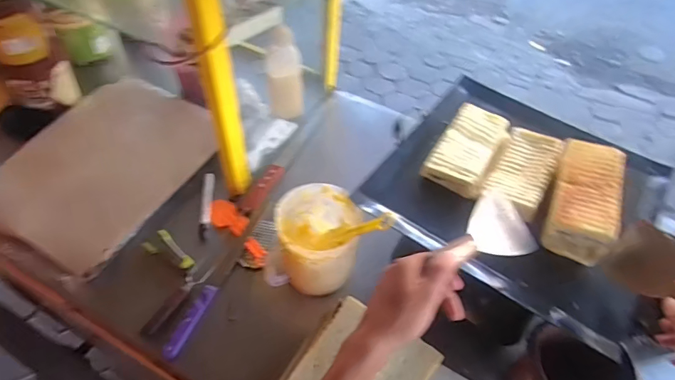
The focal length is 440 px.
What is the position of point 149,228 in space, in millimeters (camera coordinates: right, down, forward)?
(-329, 68, 764)

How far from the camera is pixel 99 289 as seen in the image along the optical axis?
70.9 centimetres

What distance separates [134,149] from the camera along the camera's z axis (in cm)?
87.7

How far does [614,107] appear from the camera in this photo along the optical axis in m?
2.323

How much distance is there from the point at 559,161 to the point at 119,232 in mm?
741

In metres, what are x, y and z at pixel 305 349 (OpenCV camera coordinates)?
(-0.047, 0.232, 0.639)

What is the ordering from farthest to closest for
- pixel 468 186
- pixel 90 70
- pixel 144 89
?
pixel 90 70
pixel 144 89
pixel 468 186

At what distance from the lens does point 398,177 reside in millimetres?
698

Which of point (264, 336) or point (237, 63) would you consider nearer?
point (264, 336)

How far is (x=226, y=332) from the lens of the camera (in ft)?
2.208

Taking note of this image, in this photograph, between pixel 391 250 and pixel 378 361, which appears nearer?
pixel 378 361

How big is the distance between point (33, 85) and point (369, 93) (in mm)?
1707

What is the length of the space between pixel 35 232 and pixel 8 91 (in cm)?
35.5

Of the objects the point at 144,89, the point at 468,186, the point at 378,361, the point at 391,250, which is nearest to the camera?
the point at 378,361

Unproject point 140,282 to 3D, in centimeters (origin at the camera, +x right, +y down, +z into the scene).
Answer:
(-33.3, 15.7, 74.2)

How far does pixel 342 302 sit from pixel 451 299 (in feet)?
0.779

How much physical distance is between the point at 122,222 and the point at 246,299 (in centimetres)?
27.8

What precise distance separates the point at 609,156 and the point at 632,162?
11.7cm

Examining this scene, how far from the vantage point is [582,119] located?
7.603 feet

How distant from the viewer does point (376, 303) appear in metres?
0.444

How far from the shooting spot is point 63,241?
73.6 centimetres

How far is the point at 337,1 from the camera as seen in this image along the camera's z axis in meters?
0.866

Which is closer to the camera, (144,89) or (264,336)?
(264,336)
